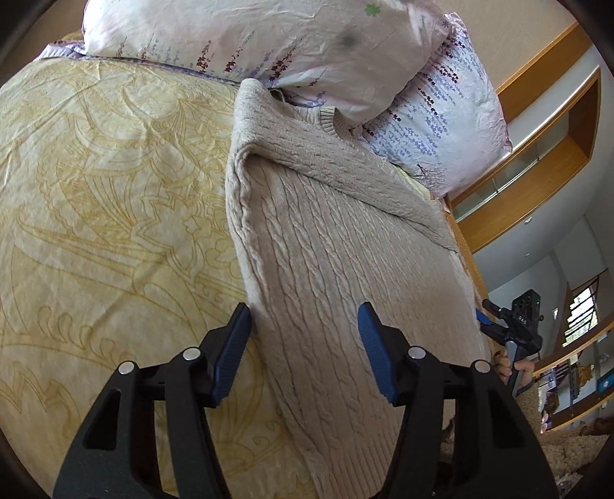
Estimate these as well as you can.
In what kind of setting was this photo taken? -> It was taken indoors, at a bed in a room.
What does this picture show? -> A wide-angle view from a gripper shows a beige cable-knit sweater spread out near pillows, with a hand holding another gripper off to the right.
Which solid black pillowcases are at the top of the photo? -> The pillowcases there are not solid black; they are white with a small floral print.
Does pixel column 236, row 318 sit beyond the 6.3 cm mark from the camera? -> Yes
Could you estimate how far the yellow patterned sheet at column 107, row 214 is from the camera, in cm? -> 9.5 cm
